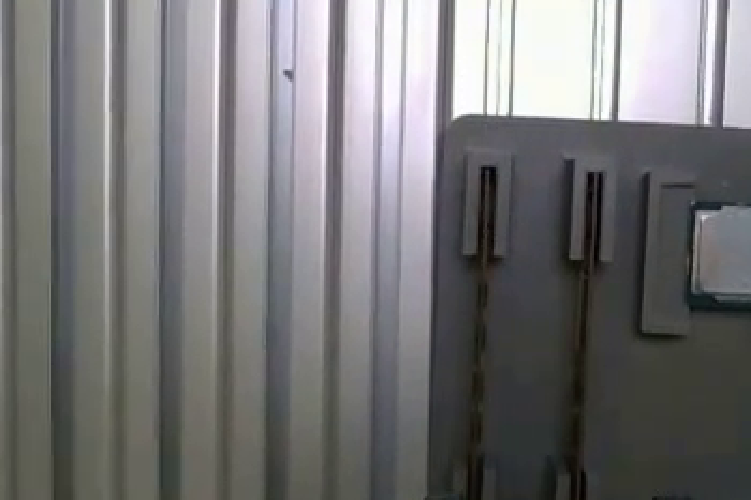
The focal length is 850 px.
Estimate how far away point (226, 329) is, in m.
0.31
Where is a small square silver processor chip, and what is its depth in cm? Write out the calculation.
Location: (739, 258)
Endpoints: (736, 305), (741, 204)
Span in pixels = sqrt((741 - 736)**2 + (305 - 204)**2) = 101 px
True span ~ 3.6 cm
Depth = focal length * true span / span in pixels = 850 * 3.6 / 101 = 30.3 cm
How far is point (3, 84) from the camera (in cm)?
30.6
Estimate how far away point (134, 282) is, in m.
0.31
